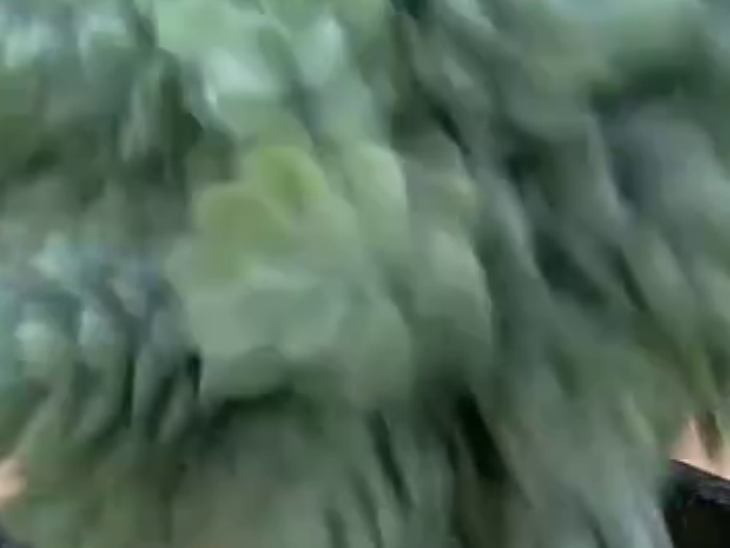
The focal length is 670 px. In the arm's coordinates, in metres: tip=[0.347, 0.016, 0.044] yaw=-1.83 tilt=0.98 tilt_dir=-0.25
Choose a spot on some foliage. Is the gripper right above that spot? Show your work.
Foliage: at (345, 291)
Going straight down, the gripper lands at: (390, 475)
Offset right in the image ≈ -0.007 m
Offset up in the image ≈ -0.007 m, after correcting for the viewing angle (in raw pixels, the point is above the landing spot)
Image right, in the arm's axes = (cos(yaw), sin(yaw)) = (cos(-1.83), sin(-1.83)) = (-0.256, -0.967)
Image up, in the arm's axes = (-sin(yaw), cos(yaw)) = (0.967, -0.256)
Move = offset right · image right + offset up · image up = -0.007 · (-0.256, -0.967) + (-0.007) · (0.967, -0.256) = (-0.005, 0.009) m
Goal = tip + move = (0.347, 0.016) + (-0.005, 0.009) = (0.342, 0.025) m
Distance to move = √((-0.005)² + 0.009²) = 0.010 m
Lined up (within 0.02 m)? 0.010 < 0.02, so yes
